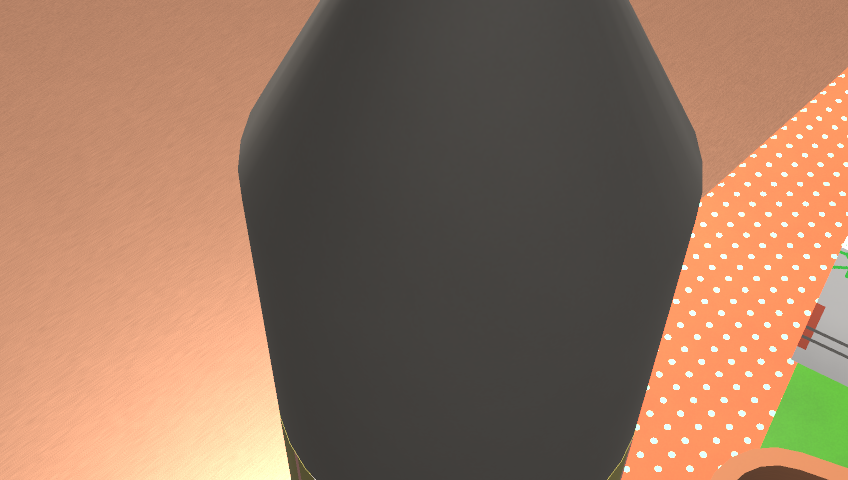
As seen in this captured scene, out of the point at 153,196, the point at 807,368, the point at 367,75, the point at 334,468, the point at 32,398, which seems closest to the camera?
the point at 367,75

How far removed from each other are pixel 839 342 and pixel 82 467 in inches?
34.10

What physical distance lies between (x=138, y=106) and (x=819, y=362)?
113.5 cm

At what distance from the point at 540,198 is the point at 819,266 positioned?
34.9cm

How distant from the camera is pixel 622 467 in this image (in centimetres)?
27.7

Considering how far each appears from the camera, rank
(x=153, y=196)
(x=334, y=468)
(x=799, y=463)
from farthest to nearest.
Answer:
(x=153, y=196)
(x=799, y=463)
(x=334, y=468)

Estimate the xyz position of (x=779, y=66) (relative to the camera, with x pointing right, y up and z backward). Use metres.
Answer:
(0.458, 0.224, -1.502)

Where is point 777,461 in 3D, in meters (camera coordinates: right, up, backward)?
(0.127, -0.080, -0.419)

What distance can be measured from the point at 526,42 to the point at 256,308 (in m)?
1.10

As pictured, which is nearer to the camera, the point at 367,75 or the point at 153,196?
the point at 367,75

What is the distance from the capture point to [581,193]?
0.19 m

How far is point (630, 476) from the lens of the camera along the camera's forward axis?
1.432 ft

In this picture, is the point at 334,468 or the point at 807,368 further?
the point at 807,368

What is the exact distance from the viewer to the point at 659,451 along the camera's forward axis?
0.44m

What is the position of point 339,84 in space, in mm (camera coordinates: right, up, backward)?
(-14, 25, -188)

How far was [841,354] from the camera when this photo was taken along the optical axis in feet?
1.48

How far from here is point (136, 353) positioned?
47.99 inches

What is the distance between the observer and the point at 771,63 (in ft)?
4.94

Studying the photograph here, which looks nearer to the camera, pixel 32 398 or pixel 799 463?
pixel 799 463

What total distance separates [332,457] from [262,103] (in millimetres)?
78

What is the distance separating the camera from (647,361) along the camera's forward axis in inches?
9.19

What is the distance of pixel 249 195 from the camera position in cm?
21.2
